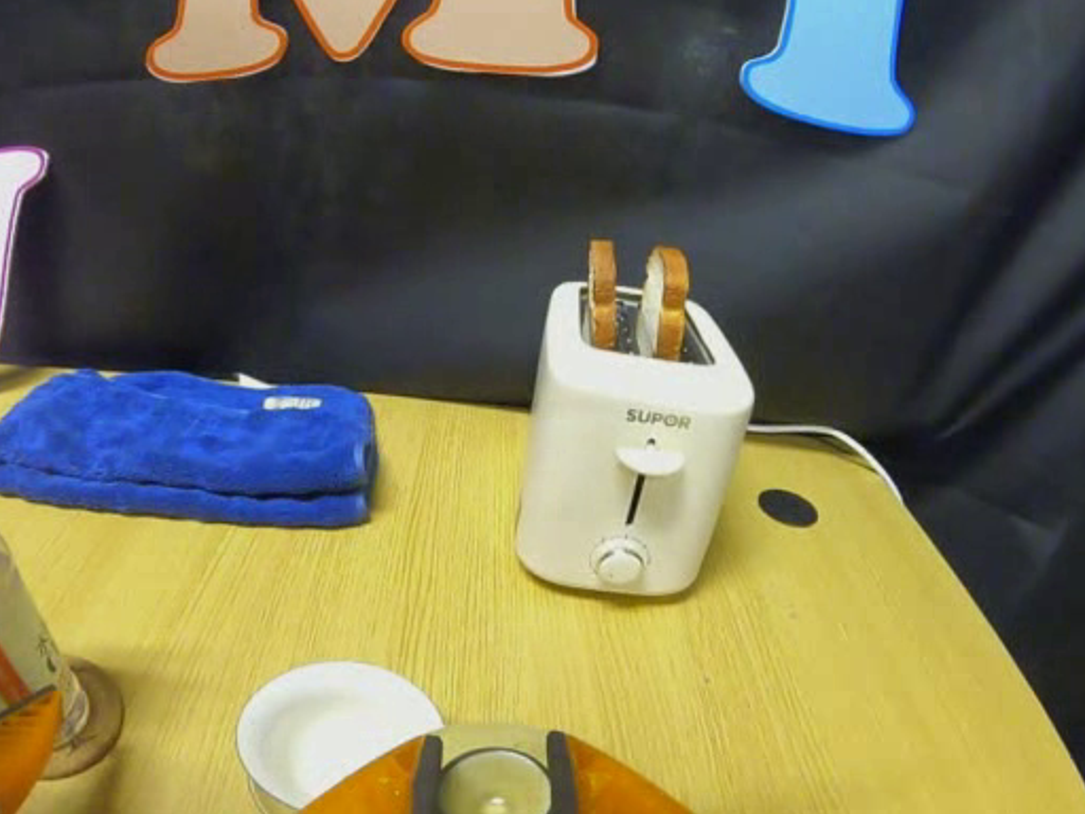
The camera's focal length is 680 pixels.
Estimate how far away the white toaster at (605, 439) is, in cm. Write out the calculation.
Physical size ≈ 11.9 cm
Endpoints: (531, 427), (734, 461)
Size in pixels = sqrt((734 - 531)^2 + (461 - 427)^2) = 206 px
Depth = focal length * physical size / size in pixels = 680 * 11.9 / 206 = 39.3 cm
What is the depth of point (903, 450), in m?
0.623
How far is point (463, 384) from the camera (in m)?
0.651
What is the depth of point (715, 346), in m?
0.437
